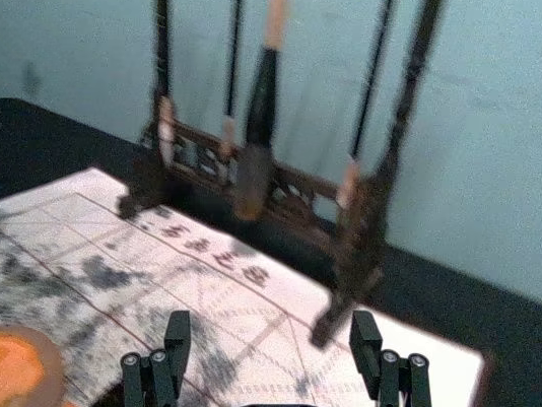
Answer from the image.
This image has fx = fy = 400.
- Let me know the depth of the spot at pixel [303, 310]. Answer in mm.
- 337 millimetres
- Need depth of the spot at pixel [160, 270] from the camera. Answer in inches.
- 14.3 inches
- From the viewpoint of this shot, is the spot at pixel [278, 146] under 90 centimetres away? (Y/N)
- Y
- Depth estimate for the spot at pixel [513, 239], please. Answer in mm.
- 381 millimetres
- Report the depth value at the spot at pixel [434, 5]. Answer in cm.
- 22.9 centimetres
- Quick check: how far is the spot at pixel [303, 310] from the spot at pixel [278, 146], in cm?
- 21.6 centimetres
